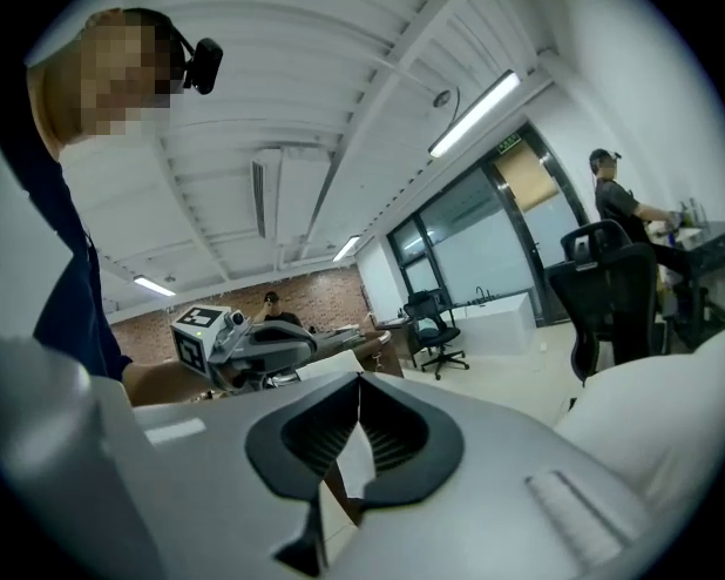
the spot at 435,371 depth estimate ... 2.04 meters
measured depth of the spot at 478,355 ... 2.10 meters
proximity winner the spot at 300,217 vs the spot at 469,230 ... the spot at 300,217
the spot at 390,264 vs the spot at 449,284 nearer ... the spot at 449,284
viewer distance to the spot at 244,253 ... 2.94 meters
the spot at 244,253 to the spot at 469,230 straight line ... 4.02 meters
